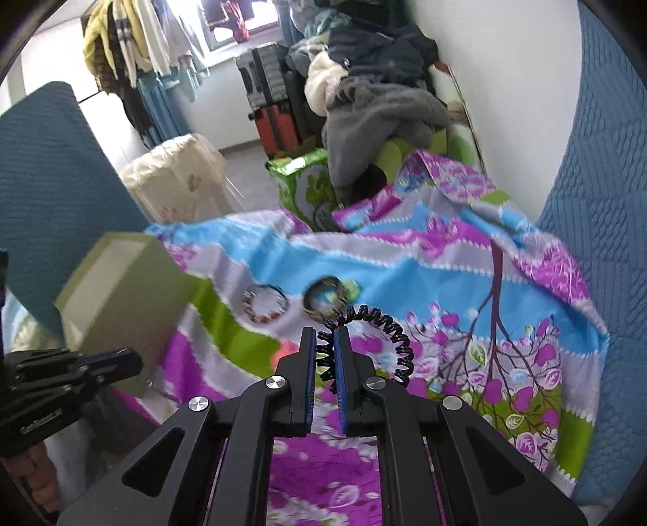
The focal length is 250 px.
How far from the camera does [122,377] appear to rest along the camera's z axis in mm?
114

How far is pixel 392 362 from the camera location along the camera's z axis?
0.211m

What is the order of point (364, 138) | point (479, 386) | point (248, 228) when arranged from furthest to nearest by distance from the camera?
point (364, 138)
point (248, 228)
point (479, 386)

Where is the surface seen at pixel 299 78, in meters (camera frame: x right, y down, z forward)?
(-0.116, -1.044, 1.053)

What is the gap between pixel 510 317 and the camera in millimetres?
208

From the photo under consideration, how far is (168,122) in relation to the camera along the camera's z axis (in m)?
1.700

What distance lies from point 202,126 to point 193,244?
221.8cm

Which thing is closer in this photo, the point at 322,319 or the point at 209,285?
the point at 322,319

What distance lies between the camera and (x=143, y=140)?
48.47 inches

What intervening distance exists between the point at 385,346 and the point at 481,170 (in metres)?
0.579

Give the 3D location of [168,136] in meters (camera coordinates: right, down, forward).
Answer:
(-1.461, -1.269, 1.785)

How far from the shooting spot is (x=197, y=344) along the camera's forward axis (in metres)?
0.240

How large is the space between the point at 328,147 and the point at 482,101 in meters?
0.454

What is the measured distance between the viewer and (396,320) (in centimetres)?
24.0

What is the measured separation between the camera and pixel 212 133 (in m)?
1.981

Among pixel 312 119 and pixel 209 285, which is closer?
pixel 209 285

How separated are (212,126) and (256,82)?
1.077 meters

